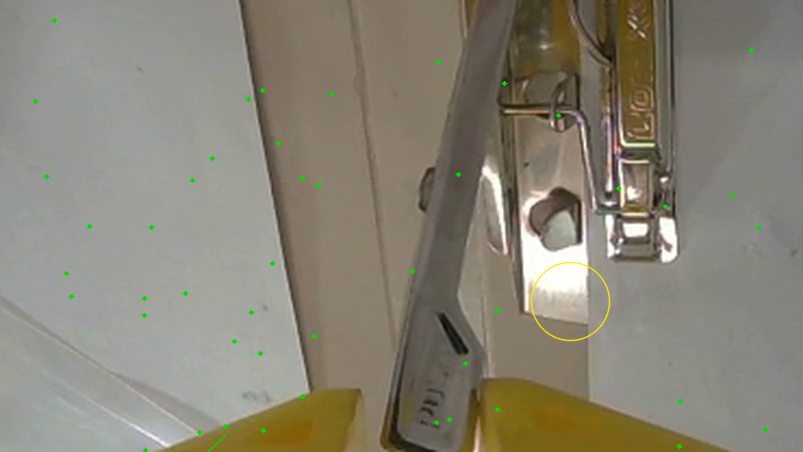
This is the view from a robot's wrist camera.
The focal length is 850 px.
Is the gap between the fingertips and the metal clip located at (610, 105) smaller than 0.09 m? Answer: Yes.
